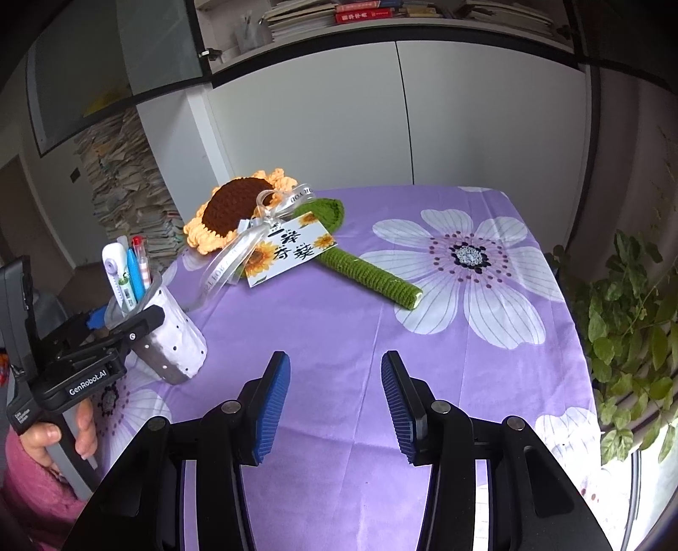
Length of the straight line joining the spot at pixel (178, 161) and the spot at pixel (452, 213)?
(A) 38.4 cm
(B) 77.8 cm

(B) 77.8 cm

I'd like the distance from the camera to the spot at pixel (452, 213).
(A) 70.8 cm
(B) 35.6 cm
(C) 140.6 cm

(B) 35.6 cm

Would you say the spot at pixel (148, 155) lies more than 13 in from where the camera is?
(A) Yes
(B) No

(A) Yes

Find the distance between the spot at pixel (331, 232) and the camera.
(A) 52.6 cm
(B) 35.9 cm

(B) 35.9 cm

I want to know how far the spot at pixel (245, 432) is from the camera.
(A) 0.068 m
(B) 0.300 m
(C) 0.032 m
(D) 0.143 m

(A) 0.068 m

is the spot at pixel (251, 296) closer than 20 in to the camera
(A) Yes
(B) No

(A) Yes

